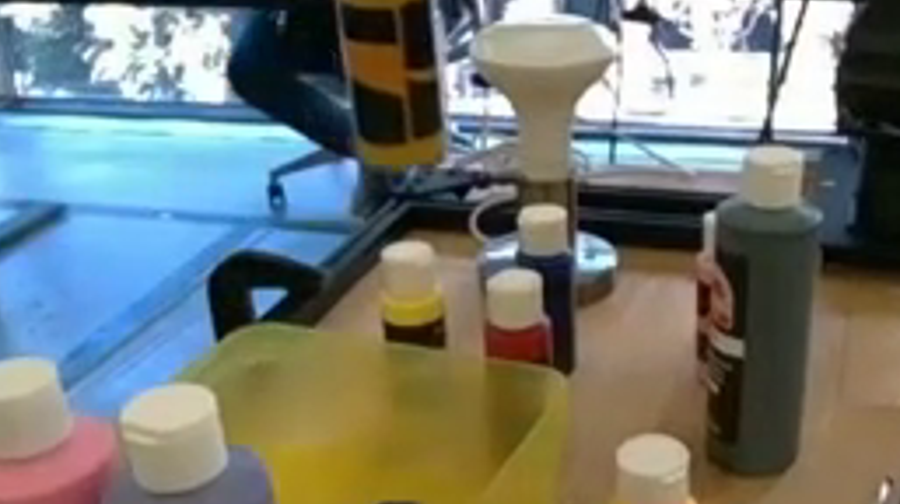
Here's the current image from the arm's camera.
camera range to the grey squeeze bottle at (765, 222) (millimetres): 520
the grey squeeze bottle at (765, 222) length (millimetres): 165
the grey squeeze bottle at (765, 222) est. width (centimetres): 4.6
